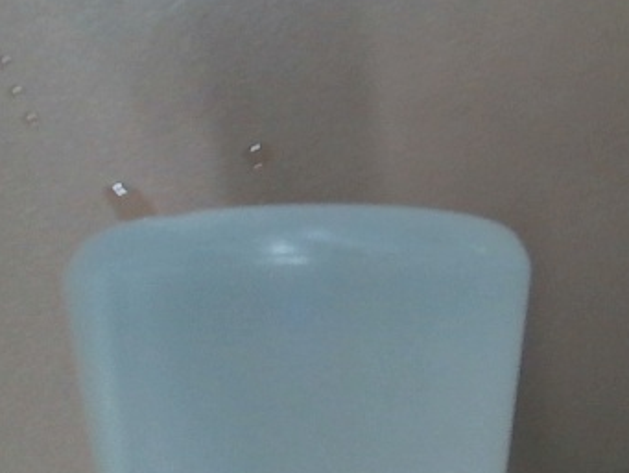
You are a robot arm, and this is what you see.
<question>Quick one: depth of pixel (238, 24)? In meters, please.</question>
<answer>From the viewpoint of this photo, pixel (238, 24) is 0.251 m away.</answer>
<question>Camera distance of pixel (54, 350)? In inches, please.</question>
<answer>From the lens, pixel (54, 350) is about 10.8 in away.</answer>
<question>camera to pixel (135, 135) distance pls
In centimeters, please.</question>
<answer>Along the camera's viewing axis, pixel (135, 135) is 25.8 cm out.</answer>
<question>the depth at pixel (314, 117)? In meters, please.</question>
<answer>The camera is separated from pixel (314, 117) by 0.260 m.</answer>
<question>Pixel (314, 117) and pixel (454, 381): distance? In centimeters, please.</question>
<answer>From pixel (314, 117) to pixel (454, 381) it is 11.8 cm.</answer>
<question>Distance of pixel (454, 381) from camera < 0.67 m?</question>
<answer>Yes.</answer>
